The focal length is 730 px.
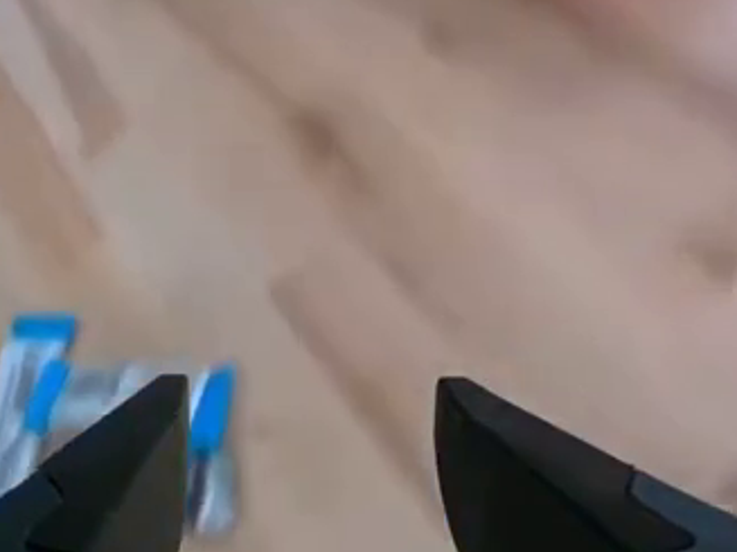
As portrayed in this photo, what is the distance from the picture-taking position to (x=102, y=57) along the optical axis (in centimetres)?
39.0

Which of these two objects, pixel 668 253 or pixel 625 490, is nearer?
pixel 625 490

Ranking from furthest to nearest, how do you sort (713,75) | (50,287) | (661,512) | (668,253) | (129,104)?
1. (129,104)
2. (50,287)
3. (713,75)
4. (668,253)
5. (661,512)

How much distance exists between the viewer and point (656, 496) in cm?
7.6

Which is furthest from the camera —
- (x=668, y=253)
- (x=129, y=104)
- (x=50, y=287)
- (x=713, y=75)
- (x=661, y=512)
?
(x=129, y=104)

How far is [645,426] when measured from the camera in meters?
0.244

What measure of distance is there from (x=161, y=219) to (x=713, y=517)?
0.965 ft

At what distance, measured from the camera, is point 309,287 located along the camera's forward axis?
297mm

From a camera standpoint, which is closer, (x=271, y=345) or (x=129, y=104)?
(x=271, y=345)

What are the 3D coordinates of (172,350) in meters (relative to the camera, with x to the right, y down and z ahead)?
(-0.083, 0.031, 0.303)

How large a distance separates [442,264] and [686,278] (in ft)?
0.265

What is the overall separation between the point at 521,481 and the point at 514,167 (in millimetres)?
224

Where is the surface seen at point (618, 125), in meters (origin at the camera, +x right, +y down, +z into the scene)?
(0.091, -0.056, 0.289)

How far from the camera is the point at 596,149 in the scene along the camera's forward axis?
28.8cm

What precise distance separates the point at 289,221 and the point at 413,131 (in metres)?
0.064

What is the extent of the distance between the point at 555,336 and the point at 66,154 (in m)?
0.259

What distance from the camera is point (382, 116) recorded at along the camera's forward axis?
321 millimetres

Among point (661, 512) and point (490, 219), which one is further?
point (490, 219)

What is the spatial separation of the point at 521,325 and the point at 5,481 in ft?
0.708

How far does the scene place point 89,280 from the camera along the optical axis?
0.330 meters

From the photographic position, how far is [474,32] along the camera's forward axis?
325 millimetres

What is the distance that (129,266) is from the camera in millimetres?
327

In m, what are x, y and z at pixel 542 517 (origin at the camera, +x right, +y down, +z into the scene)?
(0.018, 0.025, 0.079)
